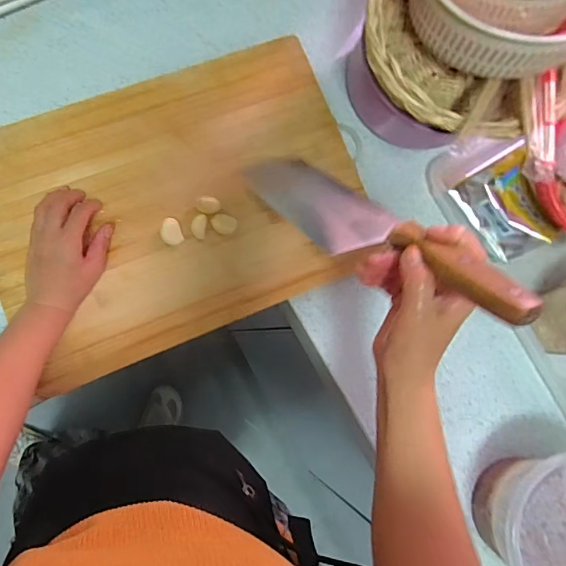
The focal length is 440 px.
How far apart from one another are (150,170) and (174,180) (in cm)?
3.0

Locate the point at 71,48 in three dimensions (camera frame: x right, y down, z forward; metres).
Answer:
(-0.268, -0.296, 0.515)

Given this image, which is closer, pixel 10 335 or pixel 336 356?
pixel 10 335

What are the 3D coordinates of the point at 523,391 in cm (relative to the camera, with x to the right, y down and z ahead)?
(29.4, 14.0, 64.9)

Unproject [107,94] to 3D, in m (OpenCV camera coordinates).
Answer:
(-0.218, -0.231, 0.511)

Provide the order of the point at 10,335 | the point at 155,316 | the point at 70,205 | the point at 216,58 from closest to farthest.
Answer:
the point at 10,335, the point at 70,205, the point at 155,316, the point at 216,58

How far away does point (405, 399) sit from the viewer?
38.5cm

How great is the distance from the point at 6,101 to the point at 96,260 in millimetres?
241

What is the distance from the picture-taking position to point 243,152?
0.552 metres

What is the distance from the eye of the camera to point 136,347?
0.488m

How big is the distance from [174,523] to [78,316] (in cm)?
25.2

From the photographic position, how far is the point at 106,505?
1.139 feet

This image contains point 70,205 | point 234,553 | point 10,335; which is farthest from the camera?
point 70,205

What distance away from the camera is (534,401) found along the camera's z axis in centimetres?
65.2

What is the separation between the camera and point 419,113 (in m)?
0.501

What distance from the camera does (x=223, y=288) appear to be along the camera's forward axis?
52.6 centimetres

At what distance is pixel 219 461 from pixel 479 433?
361mm

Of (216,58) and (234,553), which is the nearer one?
(234,553)

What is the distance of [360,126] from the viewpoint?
2.029 feet

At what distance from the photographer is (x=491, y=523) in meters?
0.565

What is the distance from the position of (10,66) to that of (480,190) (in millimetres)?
590

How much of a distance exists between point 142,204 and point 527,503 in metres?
0.523

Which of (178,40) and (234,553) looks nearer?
(234,553)
